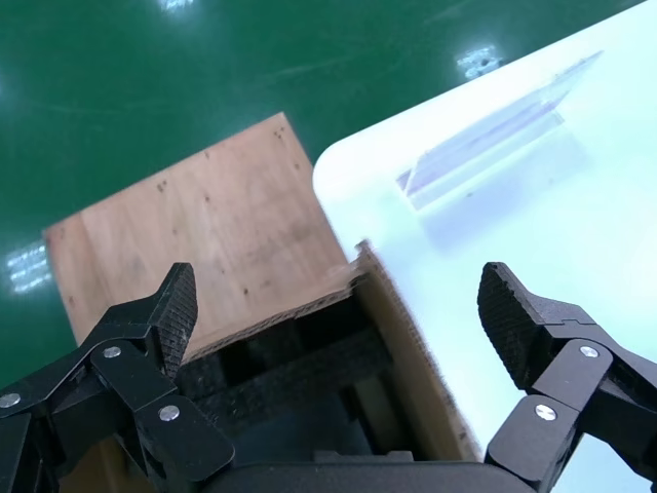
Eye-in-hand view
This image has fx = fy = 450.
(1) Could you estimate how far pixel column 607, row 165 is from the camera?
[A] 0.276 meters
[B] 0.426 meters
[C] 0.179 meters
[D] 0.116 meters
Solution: [B]
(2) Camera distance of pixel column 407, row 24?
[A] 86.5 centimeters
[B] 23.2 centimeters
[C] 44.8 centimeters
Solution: [C]
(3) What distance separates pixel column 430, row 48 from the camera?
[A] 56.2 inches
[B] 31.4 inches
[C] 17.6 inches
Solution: [C]
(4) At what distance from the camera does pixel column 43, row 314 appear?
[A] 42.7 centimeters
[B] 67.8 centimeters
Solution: [A]
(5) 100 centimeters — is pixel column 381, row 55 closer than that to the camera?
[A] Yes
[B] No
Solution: [A]
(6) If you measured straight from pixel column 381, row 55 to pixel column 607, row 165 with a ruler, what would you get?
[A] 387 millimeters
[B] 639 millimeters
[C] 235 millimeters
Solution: [C]
